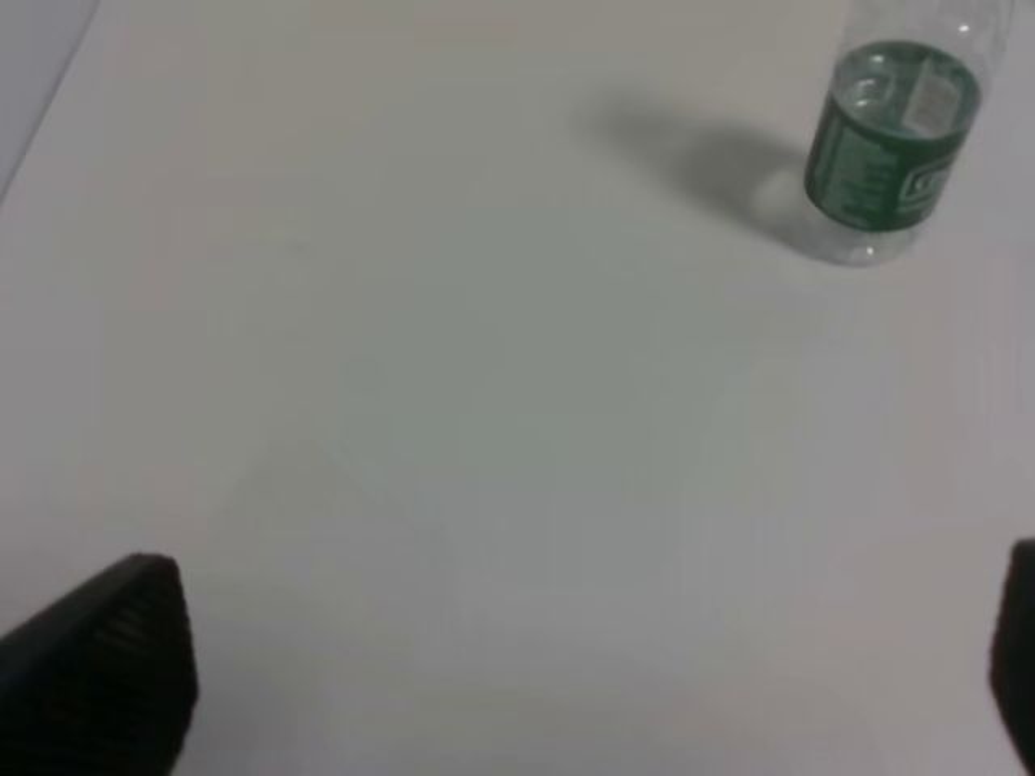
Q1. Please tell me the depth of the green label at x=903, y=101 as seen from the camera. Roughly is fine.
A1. Roughly 38cm from the viewpoint.

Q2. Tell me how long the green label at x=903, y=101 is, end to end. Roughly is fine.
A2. I'd put the green label at x=903, y=101 at 8cm.

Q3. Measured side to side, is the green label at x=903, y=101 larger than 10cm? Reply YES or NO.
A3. NO

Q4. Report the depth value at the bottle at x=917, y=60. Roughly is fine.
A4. The camera is 37cm from the bottle at x=917, y=60.

